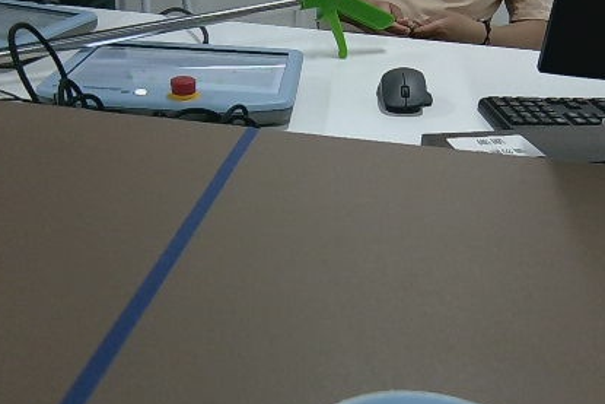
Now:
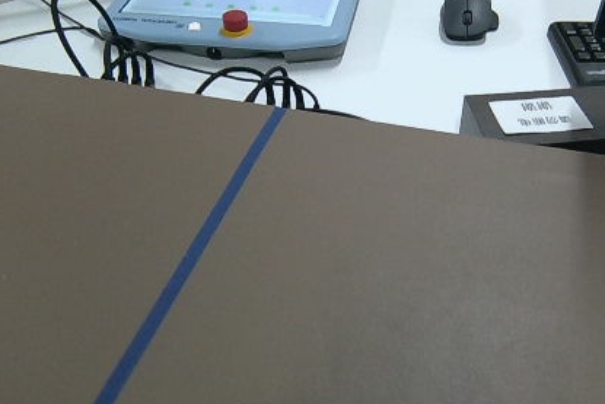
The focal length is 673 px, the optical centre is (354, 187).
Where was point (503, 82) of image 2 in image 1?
hidden
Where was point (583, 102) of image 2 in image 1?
[532, 139]
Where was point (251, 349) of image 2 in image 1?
[261, 312]
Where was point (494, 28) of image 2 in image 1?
[429, 103]
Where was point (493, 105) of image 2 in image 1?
[450, 141]
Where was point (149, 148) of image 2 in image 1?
[120, 158]
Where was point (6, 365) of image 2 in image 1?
out of view
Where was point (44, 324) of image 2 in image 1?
[20, 300]
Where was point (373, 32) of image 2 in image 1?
[316, 105]
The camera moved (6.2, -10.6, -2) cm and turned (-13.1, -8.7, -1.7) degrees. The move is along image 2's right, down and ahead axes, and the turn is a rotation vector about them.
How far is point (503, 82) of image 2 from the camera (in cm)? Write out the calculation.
In image 1: hidden, so can't triangulate
Depth by eye: about 76.3 cm
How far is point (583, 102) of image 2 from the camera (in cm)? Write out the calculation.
In image 1: (532, 139)
Lens distortion: small
Without the rotation = (532, 139) rotated by (13.1, 8.7, 1.7) degrees = (662, -21)
Disparity in y = -21 - 102 = -123 px
Pixels from centre = -21 - 187 = -208 px
Depth = (focal length * move down - pixels from centre * move ahead) / disparity = (673 * (-10.6) - (-208) * (-2)) / (-123) = (-7133.8 - 416) / (-123) = -7549.8 / (-123) = 61.4 cm
